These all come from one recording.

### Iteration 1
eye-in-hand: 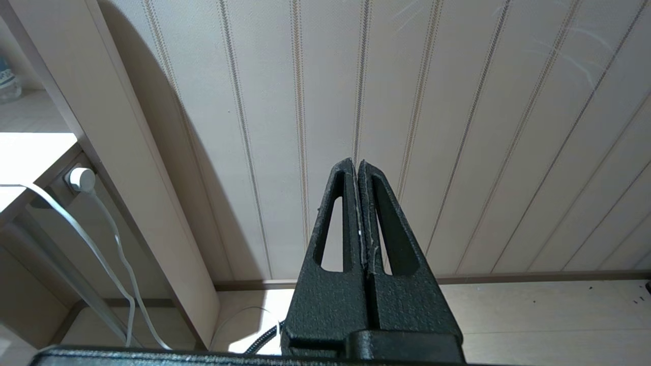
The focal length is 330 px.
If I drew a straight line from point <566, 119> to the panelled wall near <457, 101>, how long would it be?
21 centimetres

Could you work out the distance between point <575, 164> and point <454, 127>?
28 centimetres

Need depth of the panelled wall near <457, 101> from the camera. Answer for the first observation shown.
63 centimetres

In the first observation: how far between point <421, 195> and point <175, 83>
59 centimetres


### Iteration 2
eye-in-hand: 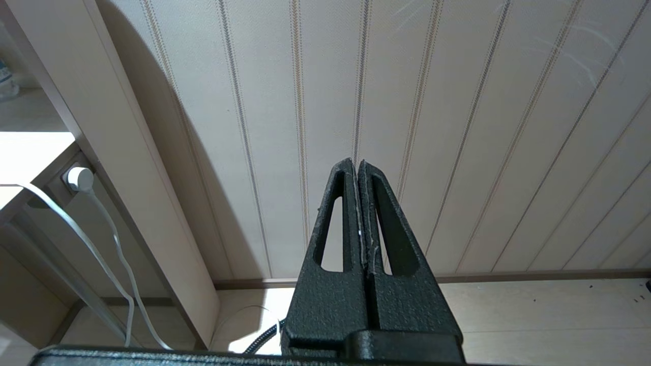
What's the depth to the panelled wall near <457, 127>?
66 centimetres

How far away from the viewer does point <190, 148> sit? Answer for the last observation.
76 centimetres


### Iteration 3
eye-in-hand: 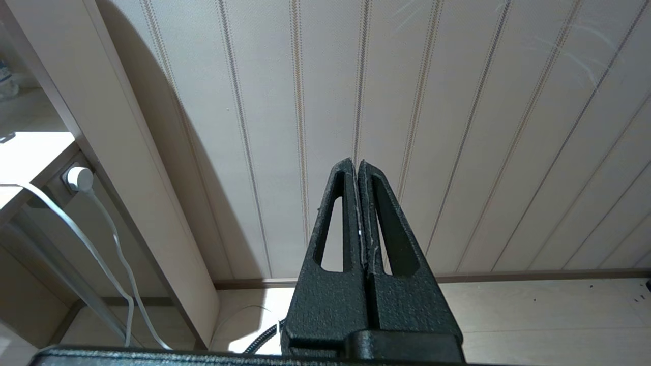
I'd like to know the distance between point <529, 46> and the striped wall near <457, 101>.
14 centimetres


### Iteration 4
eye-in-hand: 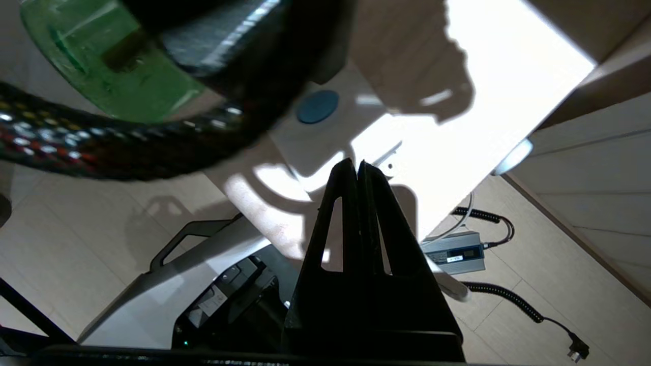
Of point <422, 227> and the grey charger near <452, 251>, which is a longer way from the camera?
the grey charger near <452, 251>

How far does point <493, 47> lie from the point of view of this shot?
19 centimetres

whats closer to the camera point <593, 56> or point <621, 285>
point <593, 56>

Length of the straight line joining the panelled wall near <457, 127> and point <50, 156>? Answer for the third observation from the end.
68 centimetres

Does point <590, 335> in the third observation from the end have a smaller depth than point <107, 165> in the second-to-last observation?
no

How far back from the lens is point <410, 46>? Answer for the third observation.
57 centimetres

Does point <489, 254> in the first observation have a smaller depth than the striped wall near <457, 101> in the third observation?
no

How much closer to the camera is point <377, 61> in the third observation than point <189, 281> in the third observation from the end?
26 centimetres

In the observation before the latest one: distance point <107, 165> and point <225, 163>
28 centimetres

